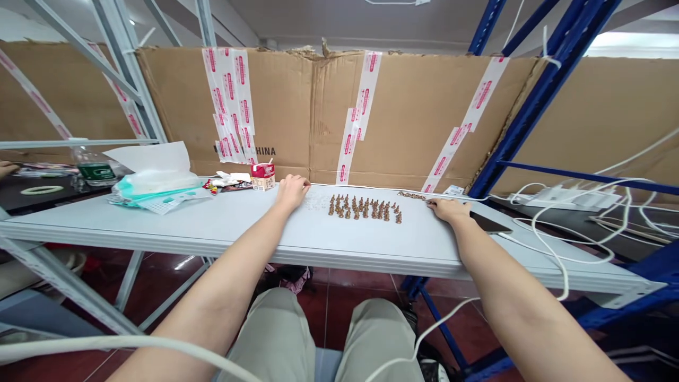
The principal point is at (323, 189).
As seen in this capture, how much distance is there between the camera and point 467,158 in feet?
1.81

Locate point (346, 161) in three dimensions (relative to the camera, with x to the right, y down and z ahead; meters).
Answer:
(0.081, -0.132, 0.578)

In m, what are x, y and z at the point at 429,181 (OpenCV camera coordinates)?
(0.385, -0.043, 0.602)

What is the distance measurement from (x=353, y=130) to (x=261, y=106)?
300mm

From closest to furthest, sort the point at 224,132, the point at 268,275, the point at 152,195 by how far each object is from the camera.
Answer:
the point at 152,195 → the point at 224,132 → the point at 268,275

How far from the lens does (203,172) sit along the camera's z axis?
64.6 centimetres

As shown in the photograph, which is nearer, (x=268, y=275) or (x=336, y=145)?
(x=336, y=145)

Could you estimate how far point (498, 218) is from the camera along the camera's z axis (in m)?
0.43

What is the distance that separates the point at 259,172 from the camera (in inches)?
19.12

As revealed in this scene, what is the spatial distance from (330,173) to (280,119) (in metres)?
0.28

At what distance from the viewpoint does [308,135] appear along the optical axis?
21.43 inches

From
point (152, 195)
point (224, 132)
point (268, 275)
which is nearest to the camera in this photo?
point (152, 195)

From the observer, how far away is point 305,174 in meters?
0.61

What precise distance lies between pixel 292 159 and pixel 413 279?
1.04 m

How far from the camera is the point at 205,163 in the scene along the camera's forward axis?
0.62 meters

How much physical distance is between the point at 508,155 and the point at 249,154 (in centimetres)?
84.4

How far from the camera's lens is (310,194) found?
507 millimetres

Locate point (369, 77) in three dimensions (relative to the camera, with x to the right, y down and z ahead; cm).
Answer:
(12.3, -40.2, 44.4)

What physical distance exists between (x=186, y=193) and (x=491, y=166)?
0.90 metres

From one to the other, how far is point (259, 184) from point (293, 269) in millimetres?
811

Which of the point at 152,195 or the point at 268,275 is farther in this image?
the point at 268,275

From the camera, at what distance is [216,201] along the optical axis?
452mm
